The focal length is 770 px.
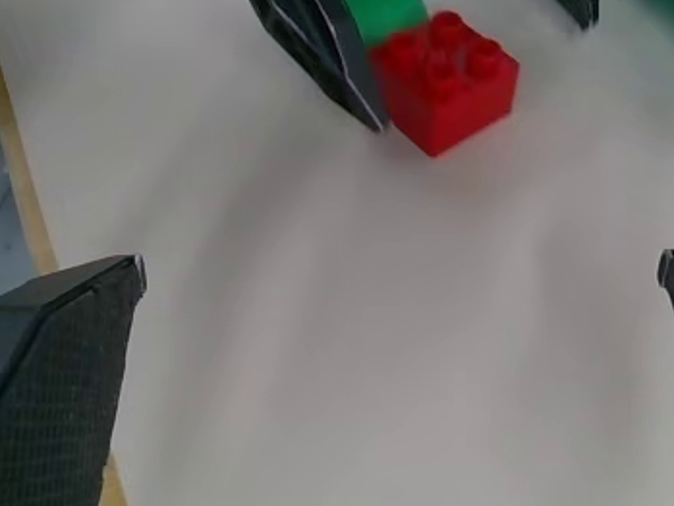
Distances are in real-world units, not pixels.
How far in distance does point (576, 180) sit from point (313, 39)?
81 mm

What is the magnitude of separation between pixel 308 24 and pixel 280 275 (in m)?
0.064

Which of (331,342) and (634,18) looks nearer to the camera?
(331,342)

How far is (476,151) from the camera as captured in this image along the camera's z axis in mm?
216

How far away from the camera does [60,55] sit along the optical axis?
0.249m

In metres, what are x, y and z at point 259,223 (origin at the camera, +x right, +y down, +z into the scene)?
(-0.020, -0.008, 0.205)

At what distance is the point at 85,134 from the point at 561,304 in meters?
0.144

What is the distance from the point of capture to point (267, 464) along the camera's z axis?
0.546ft

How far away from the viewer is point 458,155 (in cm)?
21.5

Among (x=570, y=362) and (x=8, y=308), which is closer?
(x=8, y=308)

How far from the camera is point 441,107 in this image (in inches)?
7.85

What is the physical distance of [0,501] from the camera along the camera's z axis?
0.215 ft

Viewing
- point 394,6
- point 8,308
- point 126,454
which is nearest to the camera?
point 8,308

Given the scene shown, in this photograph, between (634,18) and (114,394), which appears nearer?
(114,394)

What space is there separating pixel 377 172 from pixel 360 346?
55 mm

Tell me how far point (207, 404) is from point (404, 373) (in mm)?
45

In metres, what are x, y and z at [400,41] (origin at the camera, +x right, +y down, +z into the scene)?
(0.018, -0.059, 0.210)

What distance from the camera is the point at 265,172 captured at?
216 mm

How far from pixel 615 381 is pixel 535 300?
2.7 centimetres

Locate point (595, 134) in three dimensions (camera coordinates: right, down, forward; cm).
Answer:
(7.5, -3.5, 21.7)

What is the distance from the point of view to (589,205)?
7.96 inches

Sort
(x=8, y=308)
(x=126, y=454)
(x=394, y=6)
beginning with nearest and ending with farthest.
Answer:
(x=8, y=308), (x=126, y=454), (x=394, y=6)

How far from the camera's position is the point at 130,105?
23.5 cm
